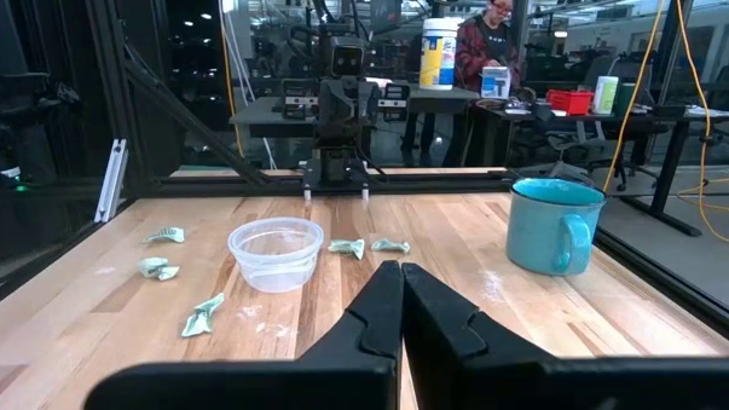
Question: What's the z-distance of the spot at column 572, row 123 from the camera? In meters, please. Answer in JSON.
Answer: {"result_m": 2.53}

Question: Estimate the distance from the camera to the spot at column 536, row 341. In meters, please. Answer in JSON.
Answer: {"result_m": 0.37}

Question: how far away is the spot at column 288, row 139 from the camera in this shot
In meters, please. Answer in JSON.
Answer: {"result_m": 1.31}

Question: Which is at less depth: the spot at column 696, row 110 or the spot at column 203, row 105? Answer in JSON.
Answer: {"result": "spot at column 696, row 110"}

